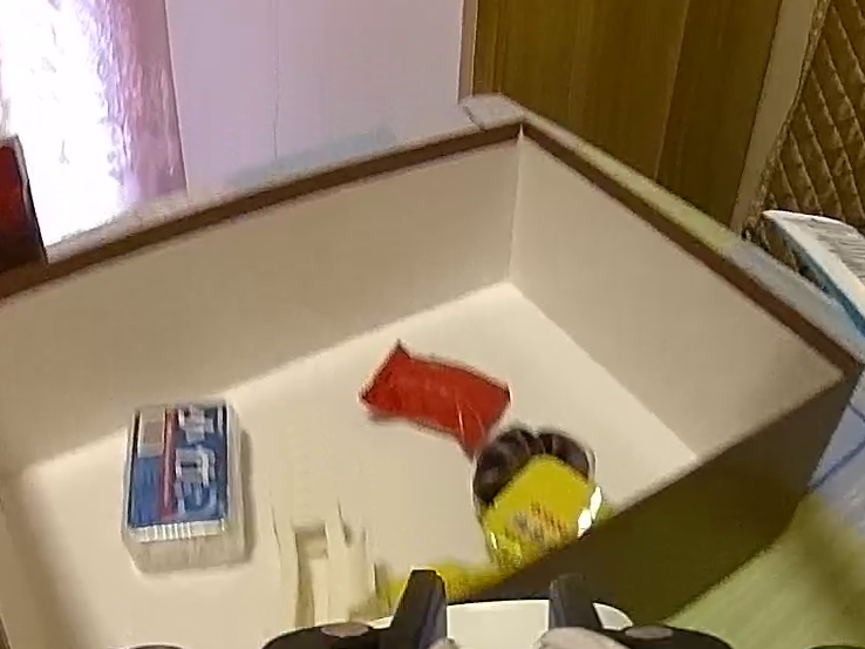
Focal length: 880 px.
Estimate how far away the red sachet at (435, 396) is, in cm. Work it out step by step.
True size ≈ 3.8 cm
Opposite edges: (424, 428), (449, 360)
Apparent size = √((449 − 424)² + (428 − 360)²) = 72 px
Depth = focal length × true size / apparent size = 880 × 3.8 / 72 = 46.4 cm
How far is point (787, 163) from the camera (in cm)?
100.3
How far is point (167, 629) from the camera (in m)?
0.357
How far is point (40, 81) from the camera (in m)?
1.233
